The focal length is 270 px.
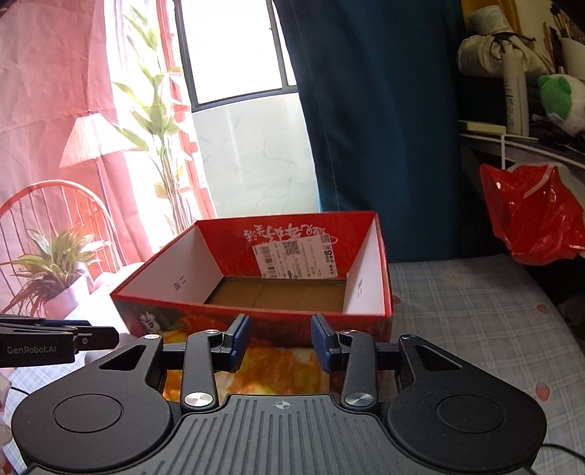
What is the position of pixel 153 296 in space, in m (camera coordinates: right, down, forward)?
(-0.173, 0.055, 0.347)

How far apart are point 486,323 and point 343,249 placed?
0.824 feet

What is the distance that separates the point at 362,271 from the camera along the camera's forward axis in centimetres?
33.4

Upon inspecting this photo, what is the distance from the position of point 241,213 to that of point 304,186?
0.542m

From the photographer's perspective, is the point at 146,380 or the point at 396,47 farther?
the point at 396,47

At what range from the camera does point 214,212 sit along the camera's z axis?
1120 mm

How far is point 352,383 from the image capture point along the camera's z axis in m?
0.063

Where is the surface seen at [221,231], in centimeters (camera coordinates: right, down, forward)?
(-10.0, -4.3, 46.3)

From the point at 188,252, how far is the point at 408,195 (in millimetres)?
394

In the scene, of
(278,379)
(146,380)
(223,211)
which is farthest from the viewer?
(223,211)

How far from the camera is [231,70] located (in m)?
1.744

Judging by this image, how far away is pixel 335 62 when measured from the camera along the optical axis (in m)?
0.369

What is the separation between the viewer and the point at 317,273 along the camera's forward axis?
447 millimetres

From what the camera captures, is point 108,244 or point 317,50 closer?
point 317,50

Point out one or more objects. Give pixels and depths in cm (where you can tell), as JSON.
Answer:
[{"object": "green plush", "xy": [555, 95]}, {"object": "cloth", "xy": [277, 365], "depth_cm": 20.4}, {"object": "red plastic bag", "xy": [530, 219]}, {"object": "box", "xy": [190, 263], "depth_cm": 43.3}]

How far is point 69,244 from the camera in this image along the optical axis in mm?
509

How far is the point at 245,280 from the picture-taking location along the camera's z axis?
1.592 feet

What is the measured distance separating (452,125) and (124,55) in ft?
2.937
